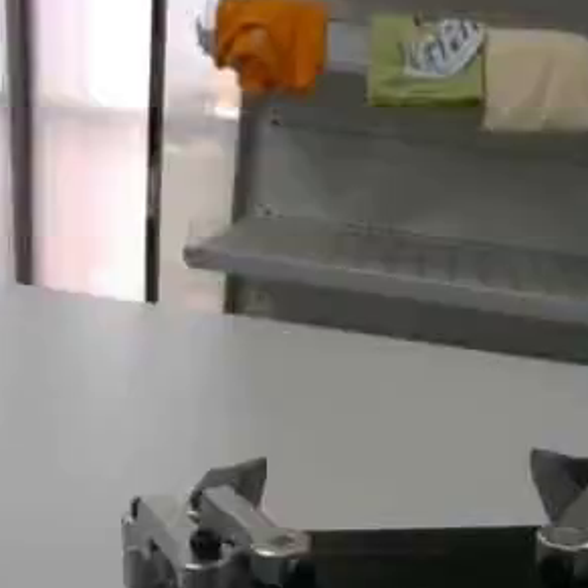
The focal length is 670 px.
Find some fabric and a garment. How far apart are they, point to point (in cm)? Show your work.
Fabric: at (544, 65), depth ≈ 106.7 cm
Garment: at (427, 53), depth ≈ 107.6 cm
Gap in the image plane ≈ 18.8 cm
Depth gap = 107.6 - 106.7 = 0.9 cm
Distance = √(gap in the image plane² + depth gap²) = √(18.8² + 0.9²) = 18.8 cm
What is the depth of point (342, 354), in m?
0.580
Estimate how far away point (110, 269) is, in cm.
189.8
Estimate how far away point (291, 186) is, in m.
1.527
